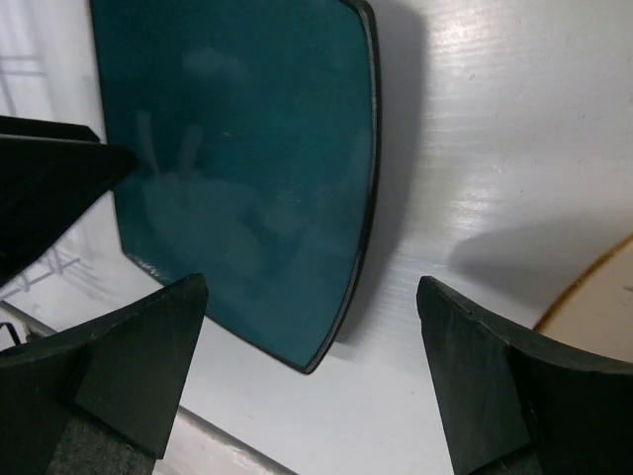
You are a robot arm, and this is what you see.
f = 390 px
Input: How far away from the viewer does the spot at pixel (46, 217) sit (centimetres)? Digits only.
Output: 17
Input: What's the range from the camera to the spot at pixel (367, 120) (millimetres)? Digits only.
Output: 148
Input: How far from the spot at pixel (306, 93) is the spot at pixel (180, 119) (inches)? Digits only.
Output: 3
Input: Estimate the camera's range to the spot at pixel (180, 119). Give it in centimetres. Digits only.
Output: 20
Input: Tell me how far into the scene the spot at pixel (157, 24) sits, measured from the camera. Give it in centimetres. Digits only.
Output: 19
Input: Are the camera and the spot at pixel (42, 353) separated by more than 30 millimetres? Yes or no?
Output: yes
